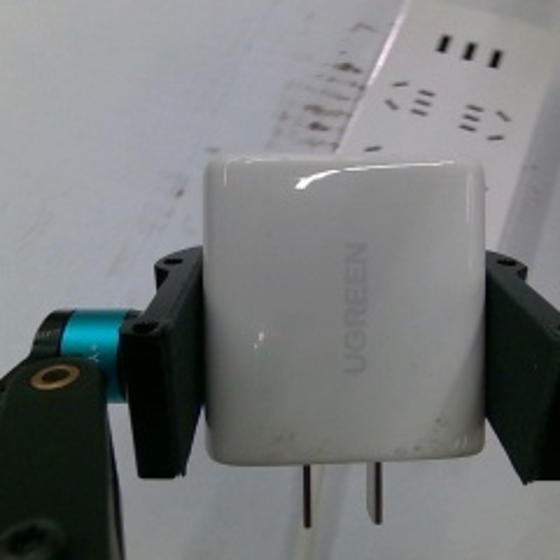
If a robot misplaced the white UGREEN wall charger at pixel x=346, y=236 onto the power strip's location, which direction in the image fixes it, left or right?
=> Left
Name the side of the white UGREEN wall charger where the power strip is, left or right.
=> Right
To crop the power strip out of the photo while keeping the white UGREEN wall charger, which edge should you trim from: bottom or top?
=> Top
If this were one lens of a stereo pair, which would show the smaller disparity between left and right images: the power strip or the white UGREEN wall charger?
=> The power strip
